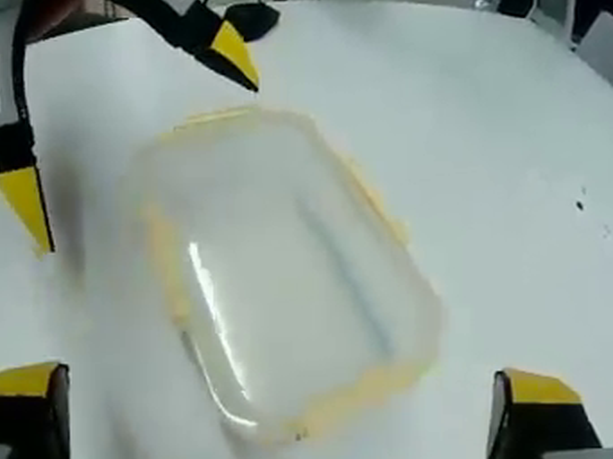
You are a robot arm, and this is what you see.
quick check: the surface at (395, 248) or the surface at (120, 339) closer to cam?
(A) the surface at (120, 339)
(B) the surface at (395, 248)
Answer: A
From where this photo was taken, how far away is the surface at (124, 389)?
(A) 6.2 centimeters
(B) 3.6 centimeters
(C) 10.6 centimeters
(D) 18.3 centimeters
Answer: D
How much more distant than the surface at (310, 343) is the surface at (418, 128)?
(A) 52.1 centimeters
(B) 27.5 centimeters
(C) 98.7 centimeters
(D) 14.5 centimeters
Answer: D
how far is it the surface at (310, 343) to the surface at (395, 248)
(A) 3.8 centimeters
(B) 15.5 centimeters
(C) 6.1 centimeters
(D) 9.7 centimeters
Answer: D
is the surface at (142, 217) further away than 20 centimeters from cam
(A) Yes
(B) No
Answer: A
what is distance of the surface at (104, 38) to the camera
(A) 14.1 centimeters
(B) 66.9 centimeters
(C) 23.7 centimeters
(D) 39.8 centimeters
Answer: D
